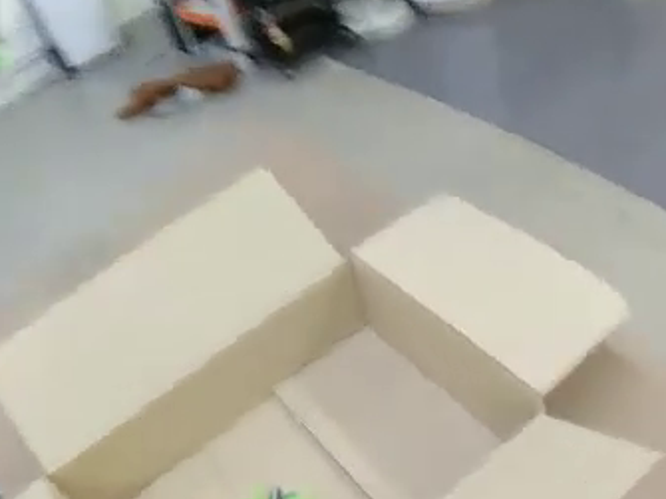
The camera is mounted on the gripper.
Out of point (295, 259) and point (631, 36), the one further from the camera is point (631, 36).
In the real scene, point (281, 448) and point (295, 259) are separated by 0.18 m, point to point.
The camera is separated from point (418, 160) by 2.44 m.
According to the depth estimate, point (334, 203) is 0.90 m from the camera.
